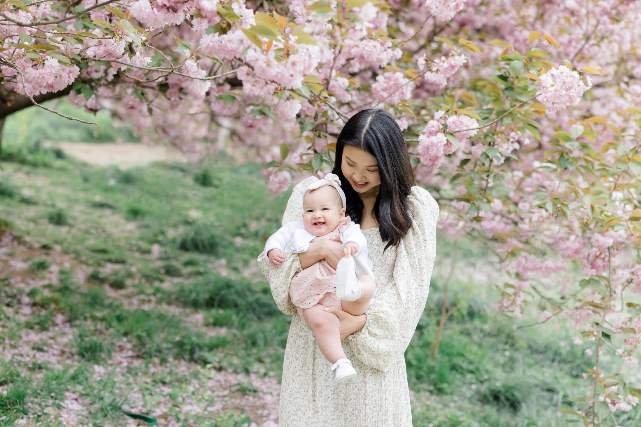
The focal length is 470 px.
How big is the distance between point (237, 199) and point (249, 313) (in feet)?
12.8

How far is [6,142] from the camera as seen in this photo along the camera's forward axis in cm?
850

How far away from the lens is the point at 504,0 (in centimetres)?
359

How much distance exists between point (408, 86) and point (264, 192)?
19.7 ft

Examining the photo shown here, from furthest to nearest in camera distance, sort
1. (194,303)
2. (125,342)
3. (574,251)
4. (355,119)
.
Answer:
(194,303), (125,342), (574,251), (355,119)

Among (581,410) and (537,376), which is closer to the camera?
(581,410)

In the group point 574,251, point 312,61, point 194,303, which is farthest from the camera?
point 194,303

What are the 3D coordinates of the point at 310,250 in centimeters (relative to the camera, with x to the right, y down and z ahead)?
(-3, 12, 156)

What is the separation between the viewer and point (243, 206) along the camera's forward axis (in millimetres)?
7379

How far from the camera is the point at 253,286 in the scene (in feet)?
15.1

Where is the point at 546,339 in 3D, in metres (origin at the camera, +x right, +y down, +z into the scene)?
(2.11, 1.17, 4.37)

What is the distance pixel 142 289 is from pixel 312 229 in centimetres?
312

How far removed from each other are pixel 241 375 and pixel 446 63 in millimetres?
2439

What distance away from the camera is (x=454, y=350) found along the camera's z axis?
3906mm

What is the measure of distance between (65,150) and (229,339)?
318 inches

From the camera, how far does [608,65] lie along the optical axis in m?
3.87

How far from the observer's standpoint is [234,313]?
13.2ft

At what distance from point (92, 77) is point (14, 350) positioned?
67.7 inches

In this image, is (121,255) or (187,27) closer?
(187,27)

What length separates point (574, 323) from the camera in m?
2.71

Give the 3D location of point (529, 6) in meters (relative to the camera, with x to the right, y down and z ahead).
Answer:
(1.81, -1.79, 4.06)

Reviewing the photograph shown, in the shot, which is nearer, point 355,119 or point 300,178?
point 355,119

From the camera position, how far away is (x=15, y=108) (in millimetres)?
3086
